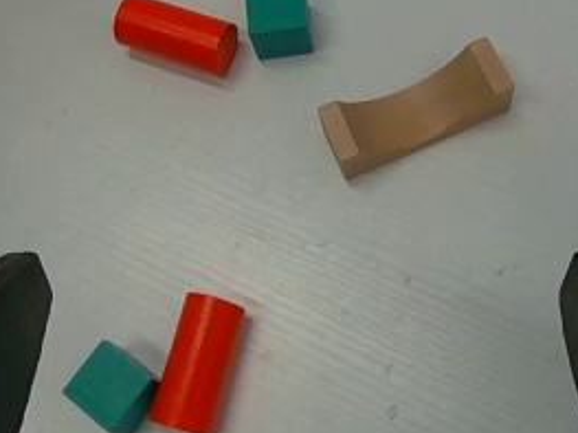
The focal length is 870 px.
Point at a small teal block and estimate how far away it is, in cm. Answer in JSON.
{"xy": [113, 387], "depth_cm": 31.6}
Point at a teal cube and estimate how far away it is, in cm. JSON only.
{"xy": [278, 12], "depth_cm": 36.1}
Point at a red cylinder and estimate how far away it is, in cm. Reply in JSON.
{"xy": [176, 34], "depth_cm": 36.4}
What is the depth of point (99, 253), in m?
0.359
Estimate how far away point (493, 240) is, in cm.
34.0
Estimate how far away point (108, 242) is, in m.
0.360
